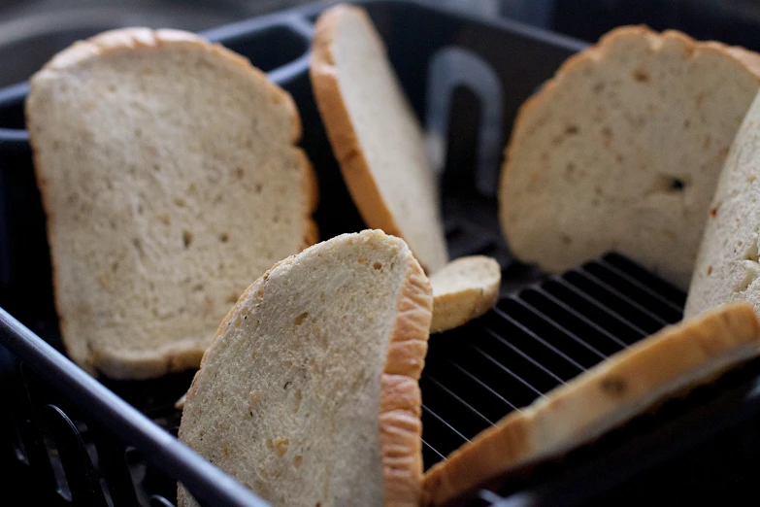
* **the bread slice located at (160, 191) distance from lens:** 16.6in.
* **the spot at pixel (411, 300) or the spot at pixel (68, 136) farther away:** The spot at pixel (68, 136).
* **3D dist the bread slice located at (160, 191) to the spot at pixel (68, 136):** 1.5in.
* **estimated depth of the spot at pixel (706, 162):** 16.4in.
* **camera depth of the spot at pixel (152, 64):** 17.0in.
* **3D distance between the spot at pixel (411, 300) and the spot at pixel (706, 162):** 6.3in.
